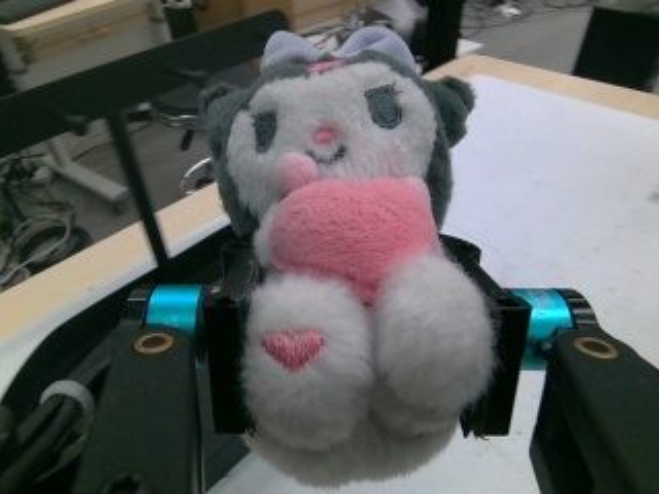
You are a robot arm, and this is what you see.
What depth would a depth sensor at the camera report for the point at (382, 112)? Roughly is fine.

Somewhere near 82 mm.

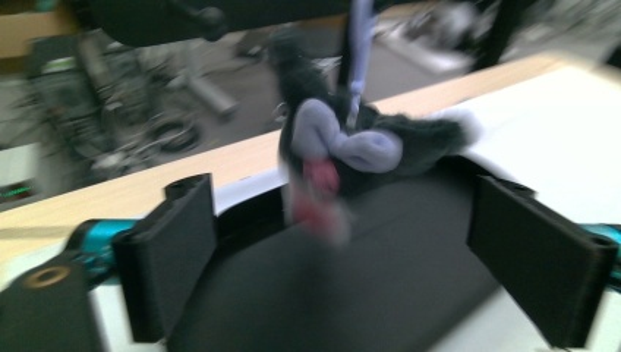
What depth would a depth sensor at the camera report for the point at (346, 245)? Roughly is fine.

Somewhere near 262 mm.

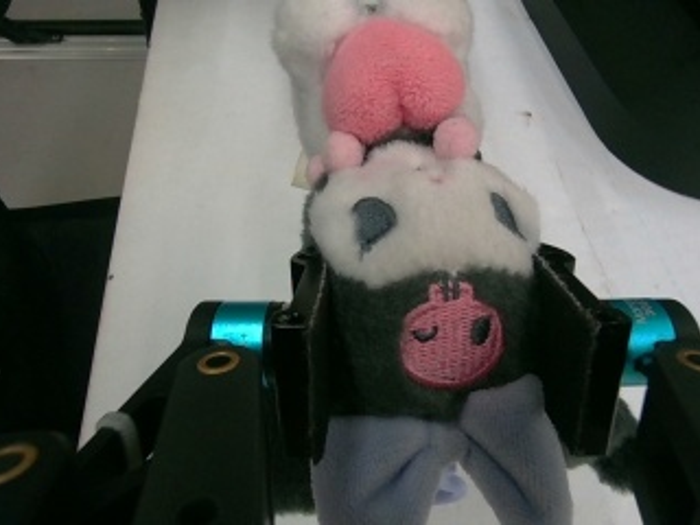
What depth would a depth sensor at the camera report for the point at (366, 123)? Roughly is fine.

Somewhere near 82 mm.

